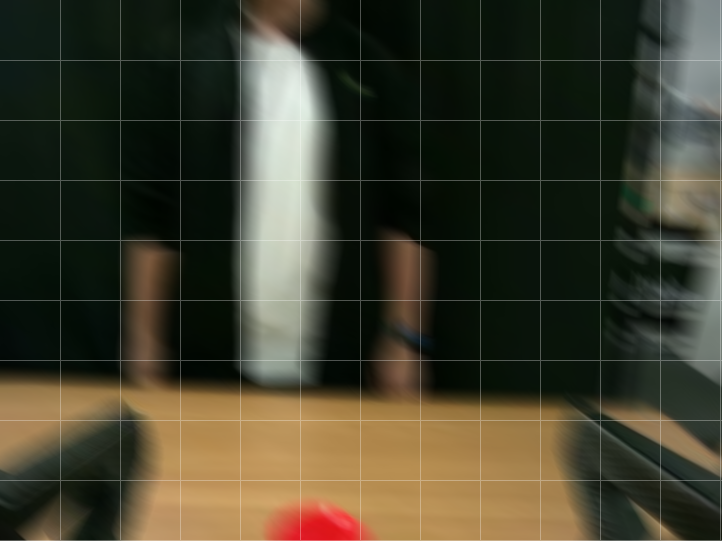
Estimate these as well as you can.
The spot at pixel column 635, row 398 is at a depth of 156.9 cm.
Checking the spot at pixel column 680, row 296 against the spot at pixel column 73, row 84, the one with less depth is the spot at pixel column 73, row 84.
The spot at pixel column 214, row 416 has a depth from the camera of 62.4 cm.
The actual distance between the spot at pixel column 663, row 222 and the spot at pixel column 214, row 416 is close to 249.2 cm.
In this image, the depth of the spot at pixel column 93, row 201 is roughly 77.4 cm.
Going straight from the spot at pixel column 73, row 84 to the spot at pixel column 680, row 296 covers 259.5 cm.
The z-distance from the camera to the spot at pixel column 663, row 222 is 226.6 cm.
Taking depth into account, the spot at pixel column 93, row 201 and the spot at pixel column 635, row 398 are 178.3 cm apart.
